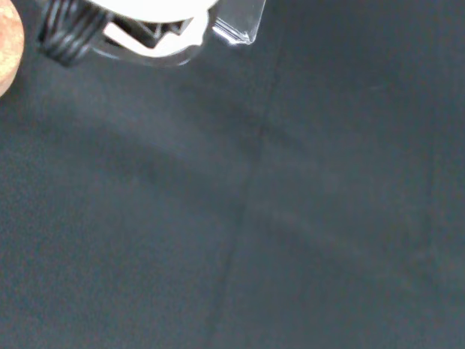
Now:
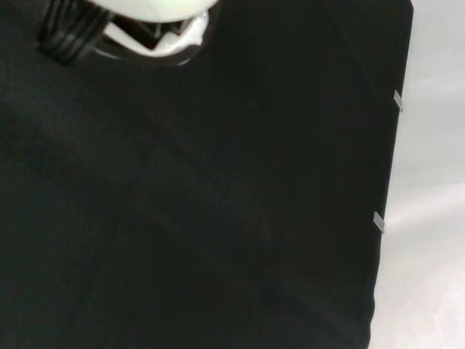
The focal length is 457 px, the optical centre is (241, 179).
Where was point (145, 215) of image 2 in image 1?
[265, 212]
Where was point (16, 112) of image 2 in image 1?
[121, 130]
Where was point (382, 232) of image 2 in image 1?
out of view
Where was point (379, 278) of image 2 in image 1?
out of view
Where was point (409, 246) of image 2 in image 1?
out of view
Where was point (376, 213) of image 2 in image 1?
out of view
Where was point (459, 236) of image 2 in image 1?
out of view
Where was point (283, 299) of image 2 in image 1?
[446, 287]
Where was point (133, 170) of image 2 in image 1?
[244, 168]
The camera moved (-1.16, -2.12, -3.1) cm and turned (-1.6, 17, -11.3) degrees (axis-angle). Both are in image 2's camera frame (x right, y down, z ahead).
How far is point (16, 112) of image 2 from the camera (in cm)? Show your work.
In image 1: (121, 130)
Lens distortion: small
Corrected for the turn = (121, 130) rotated by (1.6, -17, 11.3) degrees = (-25, 69)
Parallax in y = 69 − 112 = -43 px
Pixels from centre = 69 − 179 = -110 px
Depth = (focal length × move down − pixels from centre × move ahead) / parallax = (457 × (-2.12) − (-110) × (-3.1)) / (-43) = (-968.84 − 341) / (-43) = -1309.84 / (-43) = 30.5 cm
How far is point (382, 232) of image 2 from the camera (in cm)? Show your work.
In image 1: out of view, so can't triangulate
Estimated depth ≈ 78.1 cm
